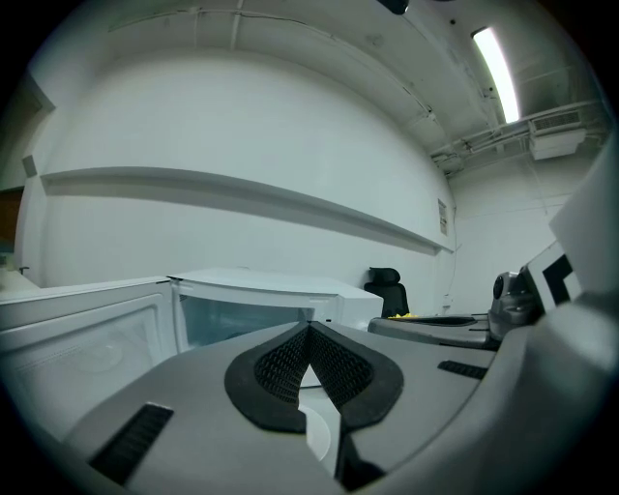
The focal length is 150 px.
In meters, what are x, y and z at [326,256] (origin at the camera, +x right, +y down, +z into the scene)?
(0.127, 0.053, 1.107)

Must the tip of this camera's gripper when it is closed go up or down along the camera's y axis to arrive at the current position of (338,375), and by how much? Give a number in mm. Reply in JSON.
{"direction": "down", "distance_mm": 24}

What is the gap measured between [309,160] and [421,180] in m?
1.685

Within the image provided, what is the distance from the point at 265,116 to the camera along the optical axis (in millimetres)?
783

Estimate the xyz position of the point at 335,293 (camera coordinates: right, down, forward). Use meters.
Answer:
(0.052, 0.090, 0.291)

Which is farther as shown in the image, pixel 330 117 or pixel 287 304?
pixel 330 117

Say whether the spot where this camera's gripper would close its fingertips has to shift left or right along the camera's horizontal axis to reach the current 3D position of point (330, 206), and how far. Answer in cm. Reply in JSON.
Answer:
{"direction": "right", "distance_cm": 14.0}

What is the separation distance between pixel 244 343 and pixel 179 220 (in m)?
1.015

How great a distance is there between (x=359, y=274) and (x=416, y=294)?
3.711 ft

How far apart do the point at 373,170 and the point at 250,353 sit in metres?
1.484

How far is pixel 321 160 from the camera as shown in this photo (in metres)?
0.947

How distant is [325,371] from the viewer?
0.084 metres

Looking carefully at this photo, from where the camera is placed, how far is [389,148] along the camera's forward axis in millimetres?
1316

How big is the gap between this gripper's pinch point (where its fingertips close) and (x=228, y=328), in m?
0.491

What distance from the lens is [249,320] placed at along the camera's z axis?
491 millimetres

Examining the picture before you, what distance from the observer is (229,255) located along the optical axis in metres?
0.836

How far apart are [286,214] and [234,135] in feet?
2.027

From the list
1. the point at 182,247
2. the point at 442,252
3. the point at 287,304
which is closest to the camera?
the point at 287,304

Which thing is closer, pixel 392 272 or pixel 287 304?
pixel 287 304

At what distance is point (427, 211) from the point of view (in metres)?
1.595

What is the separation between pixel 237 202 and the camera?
85.3cm

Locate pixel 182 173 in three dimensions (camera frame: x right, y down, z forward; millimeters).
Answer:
(-738, -443, 627)

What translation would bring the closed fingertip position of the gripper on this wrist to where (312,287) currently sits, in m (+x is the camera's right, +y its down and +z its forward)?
(-0.001, 0.032, 0.213)

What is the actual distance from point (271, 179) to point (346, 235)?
724 millimetres

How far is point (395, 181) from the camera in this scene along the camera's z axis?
1303 mm

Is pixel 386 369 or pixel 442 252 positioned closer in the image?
pixel 386 369

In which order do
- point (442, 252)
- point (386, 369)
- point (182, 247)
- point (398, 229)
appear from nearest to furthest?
1. point (386, 369)
2. point (182, 247)
3. point (398, 229)
4. point (442, 252)
